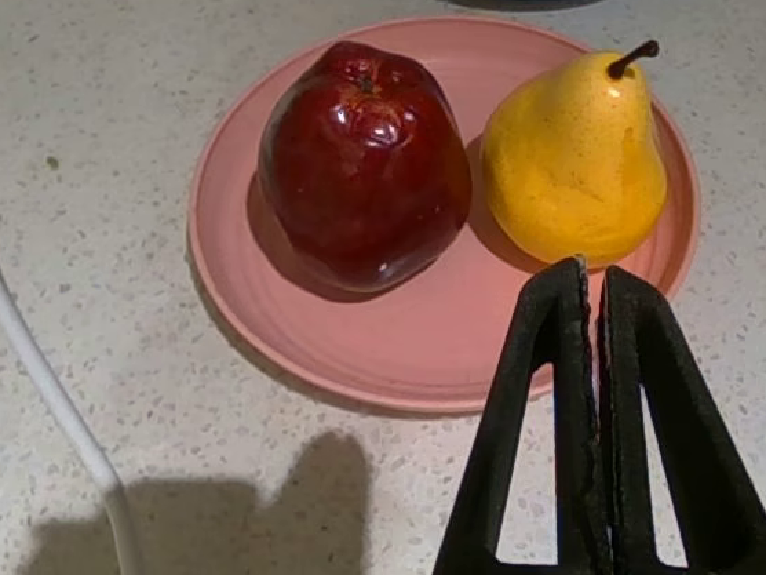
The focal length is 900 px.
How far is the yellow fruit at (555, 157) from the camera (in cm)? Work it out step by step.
Actual span ≈ 6.3 cm
Opposite edges: (483, 163), (658, 150)
Span in the image = √((658 − 483)² + (163 − 150)²) = 175 px
Depth = focal length × actual span ÷ span in the image = 900 × 6.3 ÷ 175 = 32.4 cm
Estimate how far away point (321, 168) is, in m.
0.288
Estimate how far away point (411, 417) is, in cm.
32.6
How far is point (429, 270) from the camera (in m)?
0.352
